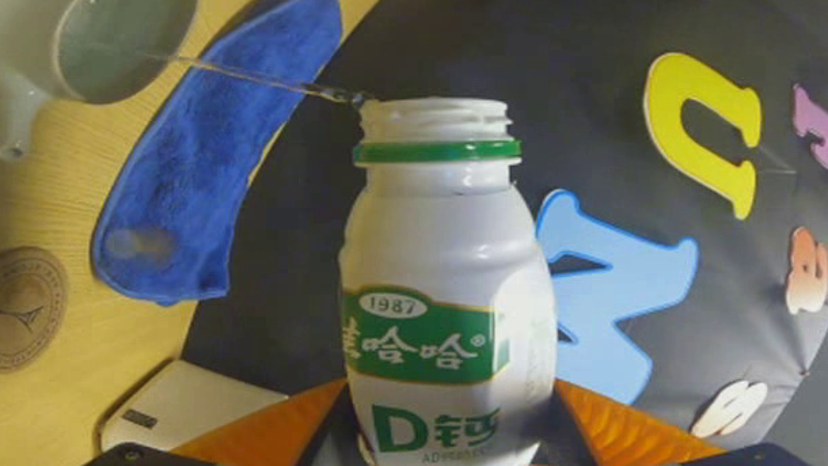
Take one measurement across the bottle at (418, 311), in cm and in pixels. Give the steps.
Physical size ≈ 5.5 cm
Edges: (341, 311), (554, 311)
Size in pixels = 554 - 341 = 213 px
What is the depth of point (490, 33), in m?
0.504
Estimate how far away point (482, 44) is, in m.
0.506
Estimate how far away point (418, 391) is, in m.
0.099
